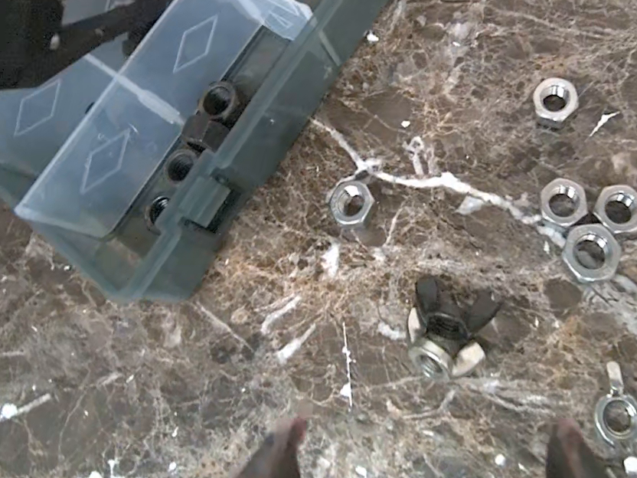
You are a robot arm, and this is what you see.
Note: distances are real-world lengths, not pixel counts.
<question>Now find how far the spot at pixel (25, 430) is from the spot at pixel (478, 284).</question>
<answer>24.1 cm</answer>
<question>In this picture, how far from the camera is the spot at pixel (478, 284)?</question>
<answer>24.0 cm</answer>
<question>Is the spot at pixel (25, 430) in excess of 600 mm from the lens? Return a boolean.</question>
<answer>false</answer>
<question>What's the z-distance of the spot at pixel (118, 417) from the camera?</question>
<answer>29.3 cm</answer>
